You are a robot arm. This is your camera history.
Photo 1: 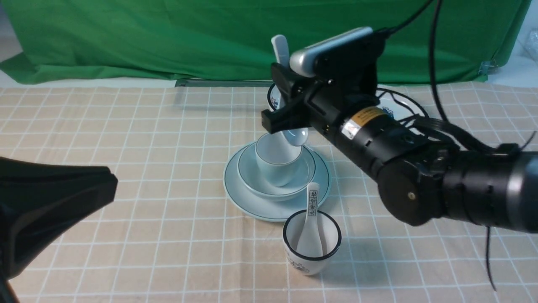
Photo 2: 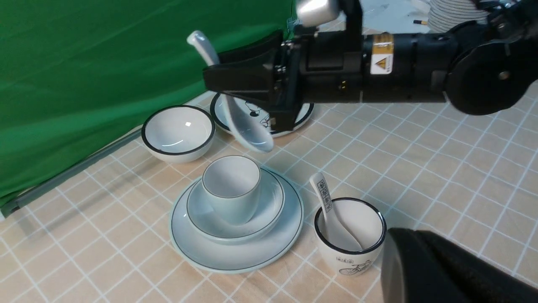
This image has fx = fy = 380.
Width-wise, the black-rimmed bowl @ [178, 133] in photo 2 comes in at 0.111 metres.
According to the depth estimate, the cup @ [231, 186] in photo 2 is 0.487 metres from the camera.
